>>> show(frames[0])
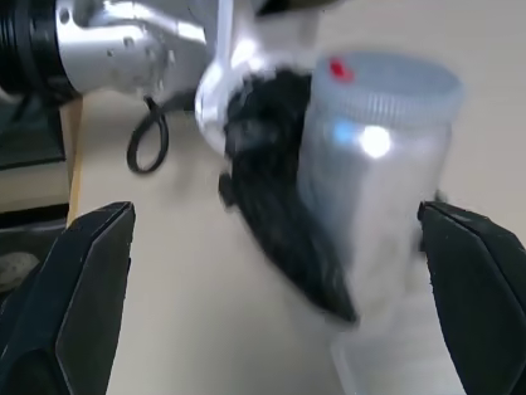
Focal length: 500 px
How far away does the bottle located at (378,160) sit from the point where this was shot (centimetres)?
16.4 cm
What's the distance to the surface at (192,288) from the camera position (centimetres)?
29.9 cm
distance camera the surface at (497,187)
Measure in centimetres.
37.7 cm
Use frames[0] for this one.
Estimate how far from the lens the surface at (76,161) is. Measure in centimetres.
39.9 cm
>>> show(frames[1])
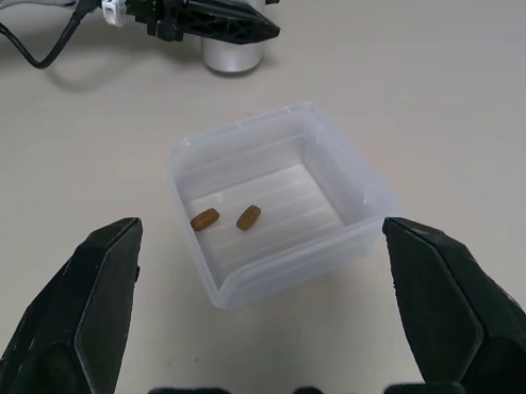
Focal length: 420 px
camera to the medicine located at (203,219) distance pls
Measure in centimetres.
25.4 cm
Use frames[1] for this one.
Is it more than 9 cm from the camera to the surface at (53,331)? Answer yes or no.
no
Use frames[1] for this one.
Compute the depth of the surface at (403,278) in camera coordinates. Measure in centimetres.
11.4 cm
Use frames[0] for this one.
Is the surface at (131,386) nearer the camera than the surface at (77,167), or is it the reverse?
the surface at (131,386)
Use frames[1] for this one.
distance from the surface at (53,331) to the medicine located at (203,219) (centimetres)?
18.2 cm
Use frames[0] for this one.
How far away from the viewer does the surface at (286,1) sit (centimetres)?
20.5 cm
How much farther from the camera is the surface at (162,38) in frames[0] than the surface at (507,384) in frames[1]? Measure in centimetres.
17.8 cm
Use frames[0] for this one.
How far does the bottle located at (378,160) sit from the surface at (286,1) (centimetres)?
8.5 cm
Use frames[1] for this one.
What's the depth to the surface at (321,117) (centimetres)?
26.8 cm
